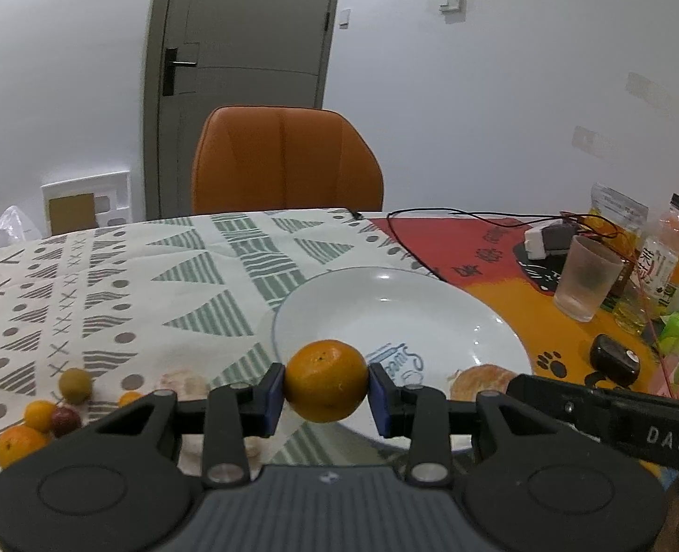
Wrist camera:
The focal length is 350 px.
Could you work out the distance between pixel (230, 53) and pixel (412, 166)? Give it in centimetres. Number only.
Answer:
100.0
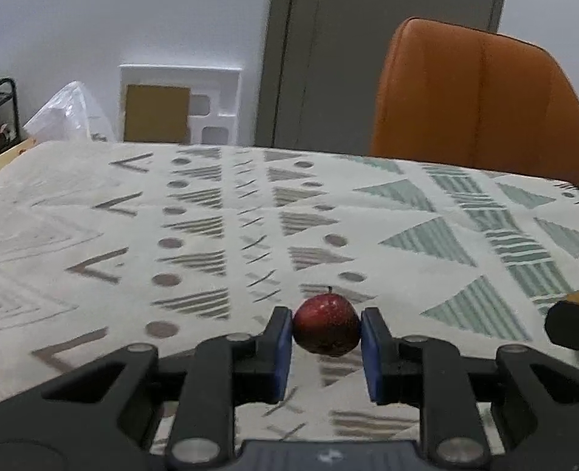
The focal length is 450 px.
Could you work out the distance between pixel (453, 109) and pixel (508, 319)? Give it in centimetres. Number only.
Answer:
53.1
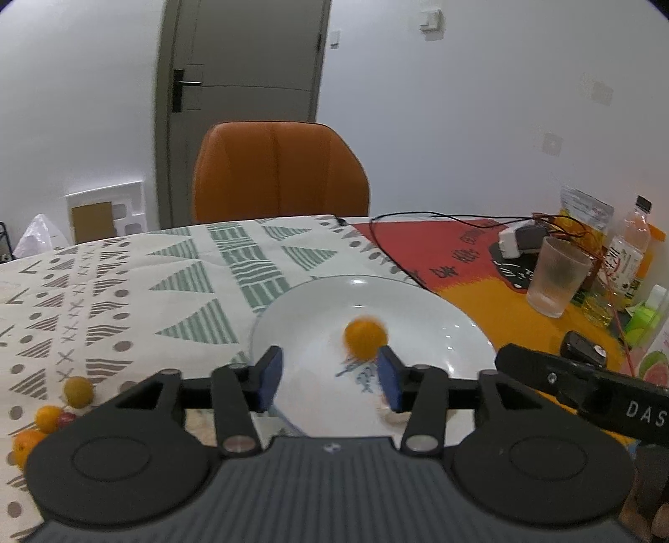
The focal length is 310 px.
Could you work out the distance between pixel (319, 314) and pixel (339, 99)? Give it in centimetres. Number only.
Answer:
143.6
